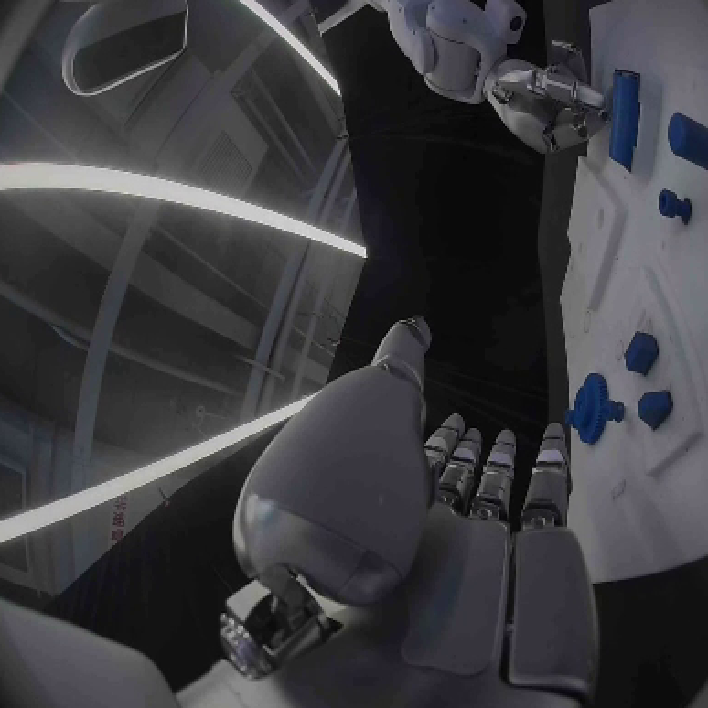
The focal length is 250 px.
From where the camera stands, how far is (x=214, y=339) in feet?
7.233

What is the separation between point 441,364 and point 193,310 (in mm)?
2050

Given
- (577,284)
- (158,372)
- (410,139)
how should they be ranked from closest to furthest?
1. (577,284)
2. (410,139)
3. (158,372)

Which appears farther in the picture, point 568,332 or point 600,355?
point 568,332

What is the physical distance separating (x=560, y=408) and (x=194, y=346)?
8.353ft

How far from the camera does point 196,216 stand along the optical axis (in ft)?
5.968

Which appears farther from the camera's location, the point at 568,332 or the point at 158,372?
the point at 158,372

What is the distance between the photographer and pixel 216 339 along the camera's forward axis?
7.292 feet

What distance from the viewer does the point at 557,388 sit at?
1.038 feet

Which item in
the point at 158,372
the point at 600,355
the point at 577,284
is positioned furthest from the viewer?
the point at 158,372

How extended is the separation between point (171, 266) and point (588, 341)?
246.8 cm

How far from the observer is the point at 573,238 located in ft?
0.792

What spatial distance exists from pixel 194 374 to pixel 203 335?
0.307 m

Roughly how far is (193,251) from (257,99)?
1.556 m

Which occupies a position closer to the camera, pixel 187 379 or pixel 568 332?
pixel 568 332

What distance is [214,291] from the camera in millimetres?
2100

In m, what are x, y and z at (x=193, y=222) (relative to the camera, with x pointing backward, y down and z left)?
(-1.808, -0.906, 1.432)

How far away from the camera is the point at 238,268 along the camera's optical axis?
2.232m

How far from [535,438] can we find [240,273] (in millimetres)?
2509

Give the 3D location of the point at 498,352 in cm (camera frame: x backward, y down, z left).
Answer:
(-102.4, -0.5, -67.0)

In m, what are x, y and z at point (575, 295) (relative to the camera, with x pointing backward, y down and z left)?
(-0.256, -0.066, -0.312)

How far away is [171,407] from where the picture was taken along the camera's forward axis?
1.966 meters

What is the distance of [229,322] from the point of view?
2.229 metres
